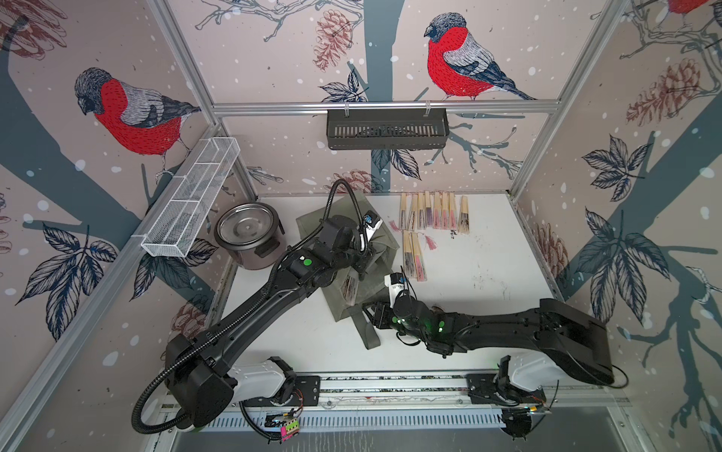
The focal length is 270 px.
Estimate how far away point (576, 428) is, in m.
0.700
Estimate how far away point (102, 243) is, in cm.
58.8
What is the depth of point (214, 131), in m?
0.953
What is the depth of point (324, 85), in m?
0.919
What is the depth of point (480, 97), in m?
0.948
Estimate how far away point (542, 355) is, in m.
0.448
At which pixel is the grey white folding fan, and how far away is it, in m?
(464, 214), 1.148 m
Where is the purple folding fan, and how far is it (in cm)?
(428, 203), 118.8 cm
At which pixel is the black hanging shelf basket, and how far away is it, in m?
(346, 129), 0.956 m
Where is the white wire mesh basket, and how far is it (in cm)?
(173, 231), 71.5 cm
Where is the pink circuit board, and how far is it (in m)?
(294, 424), 0.679 m
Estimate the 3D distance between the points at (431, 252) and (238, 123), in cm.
87.0
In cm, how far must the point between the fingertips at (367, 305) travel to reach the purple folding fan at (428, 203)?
56.5
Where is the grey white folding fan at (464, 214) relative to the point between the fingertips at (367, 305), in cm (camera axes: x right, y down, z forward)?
40.6, -26.8, 34.8
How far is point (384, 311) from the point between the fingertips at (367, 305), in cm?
11.0
